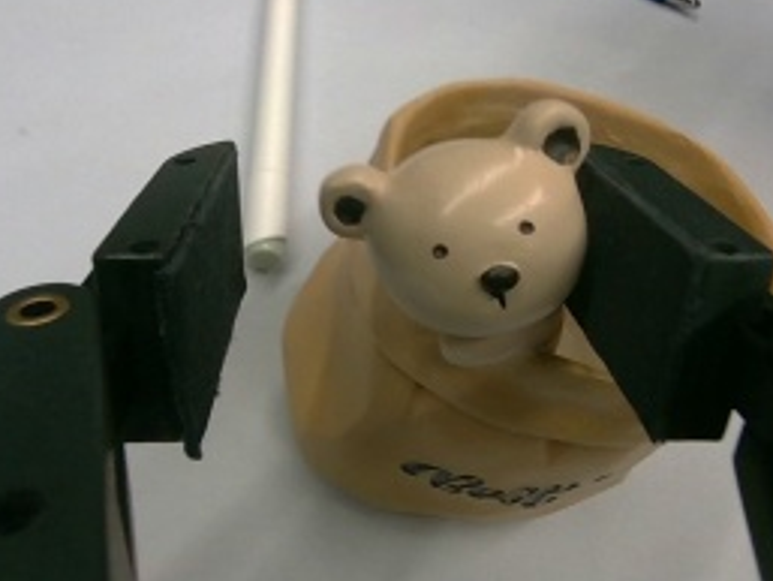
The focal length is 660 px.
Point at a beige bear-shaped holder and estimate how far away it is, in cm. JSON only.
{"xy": [467, 422], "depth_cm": 11.0}
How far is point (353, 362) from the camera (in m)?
0.122
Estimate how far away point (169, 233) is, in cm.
7.8
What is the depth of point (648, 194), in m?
0.081
